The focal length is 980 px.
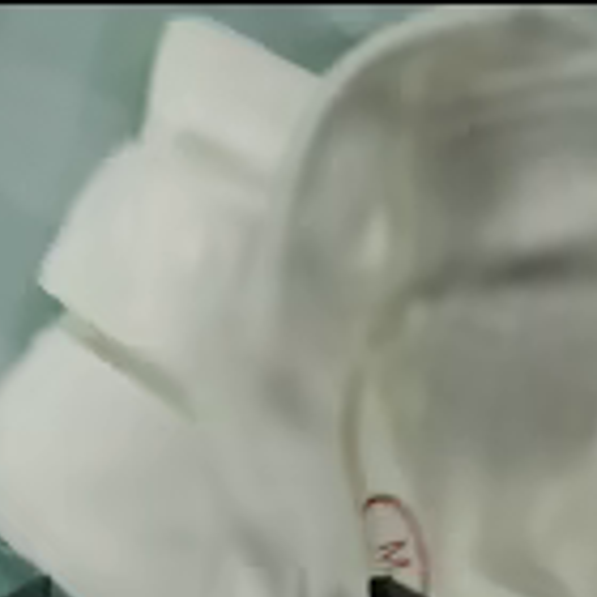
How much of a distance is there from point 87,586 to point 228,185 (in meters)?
0.118

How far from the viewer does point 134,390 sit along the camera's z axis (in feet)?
0.873

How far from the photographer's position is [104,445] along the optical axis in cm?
26.9

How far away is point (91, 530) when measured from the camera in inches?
10.49

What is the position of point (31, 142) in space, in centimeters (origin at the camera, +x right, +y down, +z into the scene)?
(-8.2, -4.8, 30.2)

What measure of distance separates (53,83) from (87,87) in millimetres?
13

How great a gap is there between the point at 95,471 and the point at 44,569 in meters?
0.035

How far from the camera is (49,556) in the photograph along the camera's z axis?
0.895 feet

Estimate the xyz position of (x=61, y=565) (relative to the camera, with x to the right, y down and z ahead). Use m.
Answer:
(-0.068, 0.076, 0.270)

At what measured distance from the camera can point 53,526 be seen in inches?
10.74

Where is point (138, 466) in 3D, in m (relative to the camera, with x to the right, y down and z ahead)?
(-0.044, 0.046, 0.263)

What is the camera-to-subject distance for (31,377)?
11.16 inches

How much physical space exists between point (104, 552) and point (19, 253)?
0.320 ft

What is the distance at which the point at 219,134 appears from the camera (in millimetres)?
262

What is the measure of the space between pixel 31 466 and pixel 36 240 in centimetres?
7.0

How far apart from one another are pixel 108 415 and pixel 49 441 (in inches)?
0.89

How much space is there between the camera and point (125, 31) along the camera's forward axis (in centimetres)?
29.1

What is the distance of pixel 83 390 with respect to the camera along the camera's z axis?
27.4 centimetres
